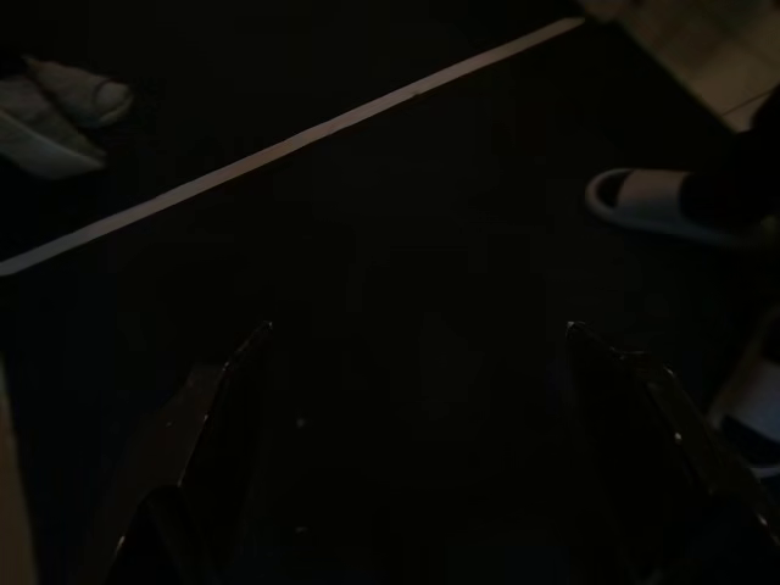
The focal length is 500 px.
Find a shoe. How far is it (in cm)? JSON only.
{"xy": [42, 143], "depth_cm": 63.1}
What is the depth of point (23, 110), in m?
0.609
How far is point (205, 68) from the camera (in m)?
0.821
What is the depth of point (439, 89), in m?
0.795
